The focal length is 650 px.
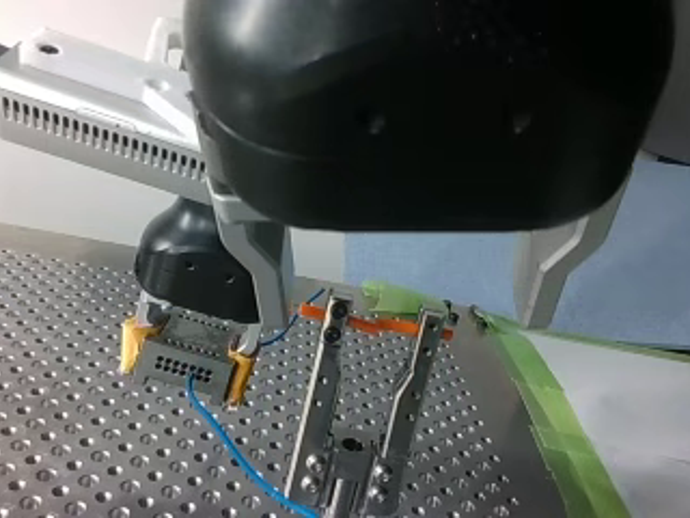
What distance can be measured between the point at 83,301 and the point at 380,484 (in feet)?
1.27

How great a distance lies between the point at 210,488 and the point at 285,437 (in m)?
0.07

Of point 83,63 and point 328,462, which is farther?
point 83,63

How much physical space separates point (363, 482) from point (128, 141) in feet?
0.44

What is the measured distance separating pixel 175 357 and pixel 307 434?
16.0 cm

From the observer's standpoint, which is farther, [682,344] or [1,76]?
[682,344]

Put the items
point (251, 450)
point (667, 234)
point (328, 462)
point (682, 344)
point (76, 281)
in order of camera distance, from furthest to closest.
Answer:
1. point (667, 234)
2. point (682, 344)
3. point (76, 281)
4. point (251, 450)
5. point (328, 462)

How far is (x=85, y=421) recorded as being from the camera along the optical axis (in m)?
0.37

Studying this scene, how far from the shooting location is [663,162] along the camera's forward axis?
3.926 ft

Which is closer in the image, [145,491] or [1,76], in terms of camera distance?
[1,76]

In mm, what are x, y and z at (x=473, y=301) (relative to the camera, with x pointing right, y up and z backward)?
(143, -47, -726)

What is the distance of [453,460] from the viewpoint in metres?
0.41

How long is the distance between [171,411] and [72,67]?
0.23 meters

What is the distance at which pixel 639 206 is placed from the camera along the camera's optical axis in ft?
3.16

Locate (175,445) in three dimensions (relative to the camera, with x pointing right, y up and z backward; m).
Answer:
(-0.094, -0.103, -0.362)

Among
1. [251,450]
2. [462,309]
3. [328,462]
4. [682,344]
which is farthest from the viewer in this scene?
[682,344]

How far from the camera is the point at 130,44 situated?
3.995ft

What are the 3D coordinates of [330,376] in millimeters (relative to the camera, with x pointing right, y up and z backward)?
(-4, -31, -170)

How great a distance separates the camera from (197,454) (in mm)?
360

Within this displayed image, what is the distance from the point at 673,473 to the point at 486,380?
14.5 centimetres

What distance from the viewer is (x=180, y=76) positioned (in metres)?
0.24

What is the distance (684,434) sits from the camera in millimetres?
516

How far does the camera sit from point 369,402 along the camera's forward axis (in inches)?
17.66
